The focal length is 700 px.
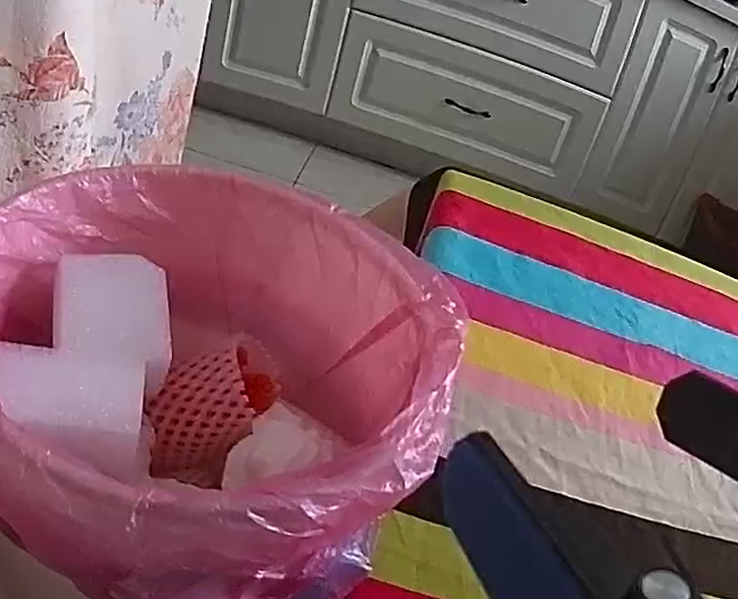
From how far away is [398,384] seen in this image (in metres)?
0.36

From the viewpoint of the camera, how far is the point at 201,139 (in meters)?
1.84

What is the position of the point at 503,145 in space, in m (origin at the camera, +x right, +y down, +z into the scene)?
(0.384, -0.408, 1.883)

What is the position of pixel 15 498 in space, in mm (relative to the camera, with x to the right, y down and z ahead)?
(-118, 72, 214)

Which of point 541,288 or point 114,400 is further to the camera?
point 541,288

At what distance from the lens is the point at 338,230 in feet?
1.31

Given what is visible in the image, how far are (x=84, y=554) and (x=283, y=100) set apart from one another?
1811 millimetres

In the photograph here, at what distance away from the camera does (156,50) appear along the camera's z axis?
21.51 inches

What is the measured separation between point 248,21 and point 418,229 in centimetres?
132.8

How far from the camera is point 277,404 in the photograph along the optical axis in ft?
1.30

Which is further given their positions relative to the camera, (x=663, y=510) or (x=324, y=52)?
(x=324, y=52)

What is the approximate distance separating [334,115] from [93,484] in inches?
70.38

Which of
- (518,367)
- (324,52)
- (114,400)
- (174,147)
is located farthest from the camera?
(324,52)

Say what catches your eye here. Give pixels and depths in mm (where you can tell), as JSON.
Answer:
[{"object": "orange foam fruit net", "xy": [206, 411]}, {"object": "pink bag", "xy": [195, 502], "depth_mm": 227}]

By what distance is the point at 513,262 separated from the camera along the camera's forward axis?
0.57 meters

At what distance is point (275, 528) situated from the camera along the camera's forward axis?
234 mm

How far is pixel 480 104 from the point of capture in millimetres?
1829

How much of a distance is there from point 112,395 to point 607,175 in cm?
179.7
